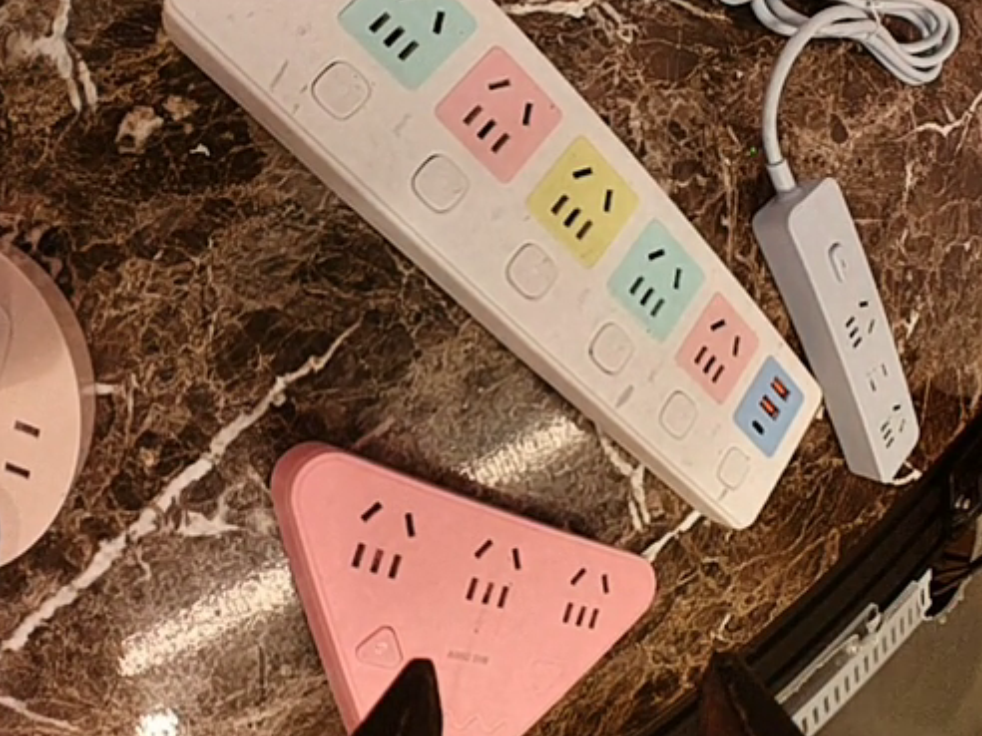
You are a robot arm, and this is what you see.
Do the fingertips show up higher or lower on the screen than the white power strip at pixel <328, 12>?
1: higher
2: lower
2
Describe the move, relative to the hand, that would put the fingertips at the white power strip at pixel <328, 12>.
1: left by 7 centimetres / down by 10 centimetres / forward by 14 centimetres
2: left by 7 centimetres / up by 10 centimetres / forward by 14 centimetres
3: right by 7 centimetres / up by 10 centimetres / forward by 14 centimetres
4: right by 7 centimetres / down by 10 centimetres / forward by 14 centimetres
2
